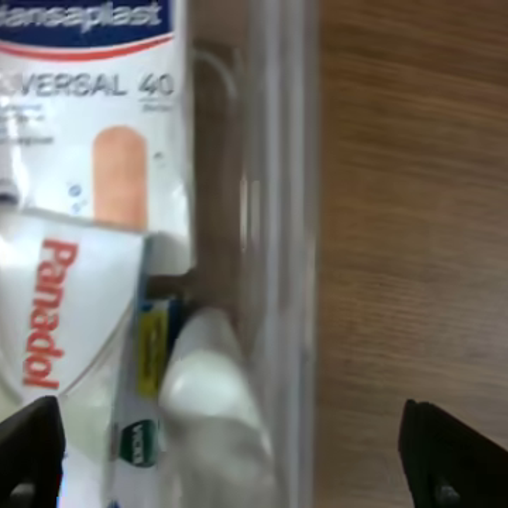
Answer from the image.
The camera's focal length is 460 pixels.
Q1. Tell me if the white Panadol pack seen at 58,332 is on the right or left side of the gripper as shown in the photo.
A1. left

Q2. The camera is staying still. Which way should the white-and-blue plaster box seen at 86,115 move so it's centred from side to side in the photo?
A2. right

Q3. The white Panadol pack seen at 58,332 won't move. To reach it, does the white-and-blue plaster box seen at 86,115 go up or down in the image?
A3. down

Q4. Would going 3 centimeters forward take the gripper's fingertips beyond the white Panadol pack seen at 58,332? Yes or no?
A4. no

